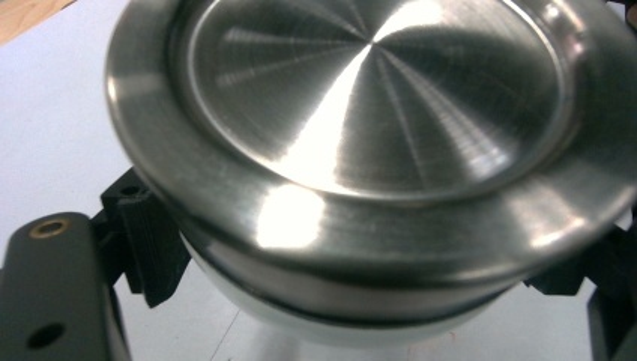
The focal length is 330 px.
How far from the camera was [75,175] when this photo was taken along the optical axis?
21.2cm

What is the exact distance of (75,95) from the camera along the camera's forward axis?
0.250 m

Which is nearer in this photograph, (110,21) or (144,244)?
(144,244)

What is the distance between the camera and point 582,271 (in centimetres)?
7.4

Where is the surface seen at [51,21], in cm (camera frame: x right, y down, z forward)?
(-24.4, -14.5, 29.6)

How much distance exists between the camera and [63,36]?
0.285 meters

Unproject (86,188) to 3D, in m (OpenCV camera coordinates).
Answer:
(-0.149, 0.005, 0.207)

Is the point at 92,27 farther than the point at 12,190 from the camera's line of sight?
Yes

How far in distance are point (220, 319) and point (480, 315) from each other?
141mm

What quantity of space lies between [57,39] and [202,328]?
0.934ft

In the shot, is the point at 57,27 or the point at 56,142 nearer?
the point at 56,142

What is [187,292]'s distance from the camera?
178 mm

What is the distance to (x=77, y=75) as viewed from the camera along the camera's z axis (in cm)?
26.1

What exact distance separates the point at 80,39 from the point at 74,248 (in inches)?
12.05

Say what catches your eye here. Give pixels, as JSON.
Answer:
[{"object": "tin", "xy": [376, 136]}]

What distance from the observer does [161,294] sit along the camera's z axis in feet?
0.270

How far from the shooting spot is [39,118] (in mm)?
236
